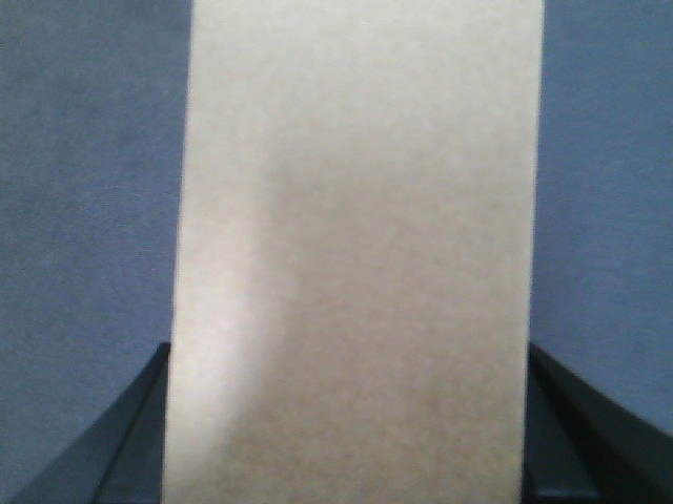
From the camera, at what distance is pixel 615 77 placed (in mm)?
358

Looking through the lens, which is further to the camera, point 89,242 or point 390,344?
point 89,242

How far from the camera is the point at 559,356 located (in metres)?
0.32

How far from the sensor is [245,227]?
0.258 feet

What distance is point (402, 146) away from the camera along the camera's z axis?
3.06 inches

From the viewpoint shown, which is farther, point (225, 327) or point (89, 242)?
point (89, 242)

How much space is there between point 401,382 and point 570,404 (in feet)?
0.10

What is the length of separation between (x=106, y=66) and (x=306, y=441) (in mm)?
386

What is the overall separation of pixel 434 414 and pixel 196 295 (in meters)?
0.04

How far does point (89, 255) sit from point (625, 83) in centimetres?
38.1

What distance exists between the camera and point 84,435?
0.264 ft

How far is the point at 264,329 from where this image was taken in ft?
0.25

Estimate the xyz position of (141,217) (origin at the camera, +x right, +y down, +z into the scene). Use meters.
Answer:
(-0.133, -0.012, 0.355)

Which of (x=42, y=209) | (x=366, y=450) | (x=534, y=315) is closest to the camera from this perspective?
(x=366, y=450)

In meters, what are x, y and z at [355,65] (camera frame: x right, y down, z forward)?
(0.003, -0.026, 0.078)

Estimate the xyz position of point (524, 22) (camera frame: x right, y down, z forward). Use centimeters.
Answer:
(2.8, -3.2, 7.9)

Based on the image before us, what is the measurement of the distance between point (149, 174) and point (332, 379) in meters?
0.32

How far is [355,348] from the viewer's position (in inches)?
3.05

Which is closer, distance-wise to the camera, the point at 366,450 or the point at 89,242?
the point at 366,450

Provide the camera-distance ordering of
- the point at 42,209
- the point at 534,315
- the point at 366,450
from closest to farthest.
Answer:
the point at 366,450, the point at 534,315, the point at 42,209

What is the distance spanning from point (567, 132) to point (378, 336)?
324 mm

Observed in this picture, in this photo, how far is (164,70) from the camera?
1.259 feet

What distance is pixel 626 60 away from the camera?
1.184ft
